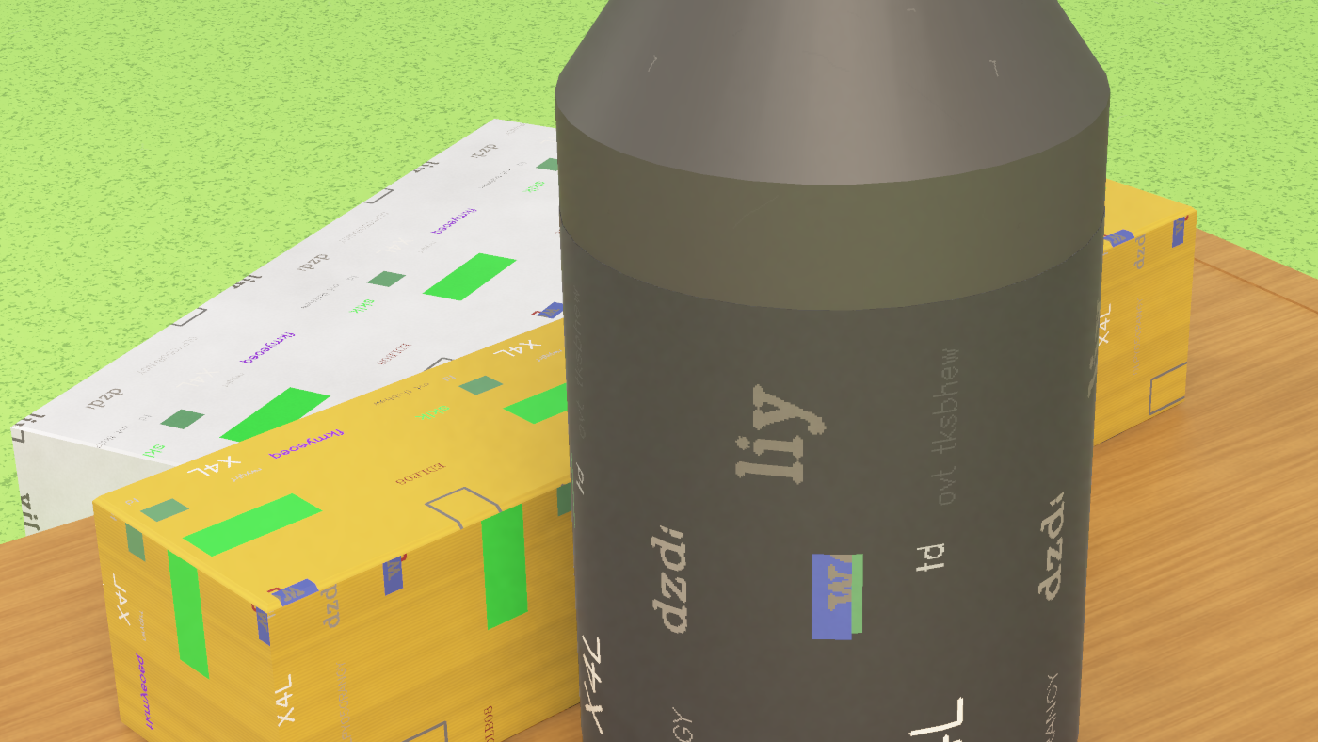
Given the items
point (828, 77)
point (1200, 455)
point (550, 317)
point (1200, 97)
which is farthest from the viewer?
point (1200, 97)

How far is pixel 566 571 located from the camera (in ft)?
1.26

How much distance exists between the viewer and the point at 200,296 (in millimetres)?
1022

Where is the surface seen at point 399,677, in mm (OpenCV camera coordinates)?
(-35, 42, 368)

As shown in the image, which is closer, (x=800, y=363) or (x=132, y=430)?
(x=800, y=363)

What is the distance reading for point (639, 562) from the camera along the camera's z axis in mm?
327

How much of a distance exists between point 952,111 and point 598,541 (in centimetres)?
7.3

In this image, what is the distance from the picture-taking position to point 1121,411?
0.47 metres

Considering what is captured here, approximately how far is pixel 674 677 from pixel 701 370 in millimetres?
43

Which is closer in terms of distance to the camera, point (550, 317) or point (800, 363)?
point (800, 363)

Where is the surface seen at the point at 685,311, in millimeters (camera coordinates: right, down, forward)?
(3, -7, 307)

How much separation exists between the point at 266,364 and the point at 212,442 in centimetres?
5.3

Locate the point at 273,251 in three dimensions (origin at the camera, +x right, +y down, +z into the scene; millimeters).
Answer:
(-151, -47, 1059)

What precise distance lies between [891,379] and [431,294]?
0.59 metres

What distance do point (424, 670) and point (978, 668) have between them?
0.275ft

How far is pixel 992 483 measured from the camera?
1.037 ft

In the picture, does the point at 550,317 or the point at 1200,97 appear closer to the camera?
the point at 550,317

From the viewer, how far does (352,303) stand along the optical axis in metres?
0.88

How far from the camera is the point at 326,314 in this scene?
871 millimetres

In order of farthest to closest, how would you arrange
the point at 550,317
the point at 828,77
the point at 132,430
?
the point at 550,317
the point at 132,430
the point at 828,77

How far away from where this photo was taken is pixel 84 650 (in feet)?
1.35

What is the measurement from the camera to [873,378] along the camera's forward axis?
305 millimetres

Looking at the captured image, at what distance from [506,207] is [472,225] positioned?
0.02 metres
